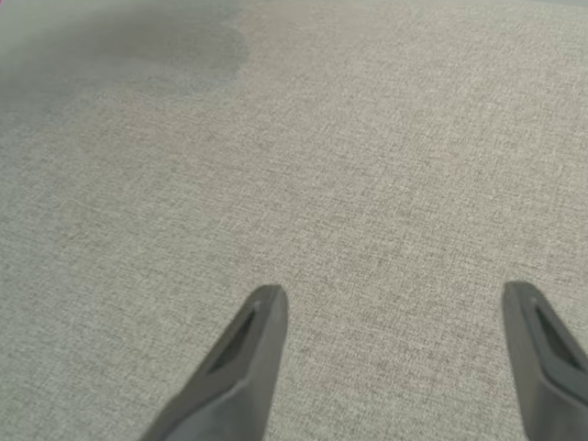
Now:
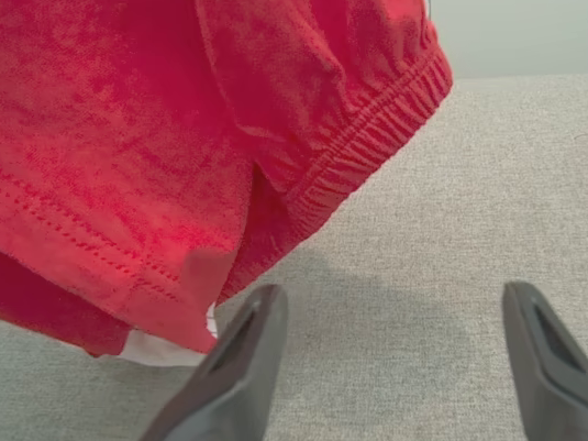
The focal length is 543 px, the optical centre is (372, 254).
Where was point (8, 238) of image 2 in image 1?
moved
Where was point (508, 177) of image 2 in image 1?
out of view
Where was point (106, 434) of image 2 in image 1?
[313, 434]
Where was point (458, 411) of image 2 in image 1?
out of view
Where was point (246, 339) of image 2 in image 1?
on the gripper
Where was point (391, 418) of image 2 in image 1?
out of view
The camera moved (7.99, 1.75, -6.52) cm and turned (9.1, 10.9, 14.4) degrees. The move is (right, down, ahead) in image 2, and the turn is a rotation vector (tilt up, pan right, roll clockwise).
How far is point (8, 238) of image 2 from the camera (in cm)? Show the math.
In image 1: it moved, so can't triangulate
Depth by eye ≈ 13.9 cm
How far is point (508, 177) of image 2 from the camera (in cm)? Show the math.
In image 1: out of view, so can't triangulate
Depth by eye ≈ 33.4 cm
